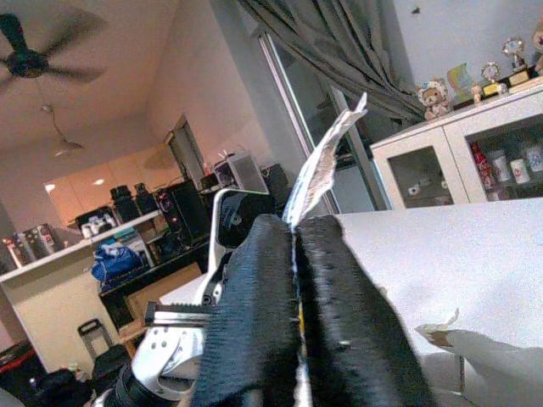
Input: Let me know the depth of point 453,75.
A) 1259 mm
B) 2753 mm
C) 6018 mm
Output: A)
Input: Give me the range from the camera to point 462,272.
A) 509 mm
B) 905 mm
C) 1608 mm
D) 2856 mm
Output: A)
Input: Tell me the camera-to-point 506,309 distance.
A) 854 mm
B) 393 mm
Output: B)
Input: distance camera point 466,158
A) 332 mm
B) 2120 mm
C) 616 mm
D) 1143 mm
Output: D)
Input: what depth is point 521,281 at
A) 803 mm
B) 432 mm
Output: B)
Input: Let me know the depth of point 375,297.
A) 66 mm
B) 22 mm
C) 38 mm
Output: A)
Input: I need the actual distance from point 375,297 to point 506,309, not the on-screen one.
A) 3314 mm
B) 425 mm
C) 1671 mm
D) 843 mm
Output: B)
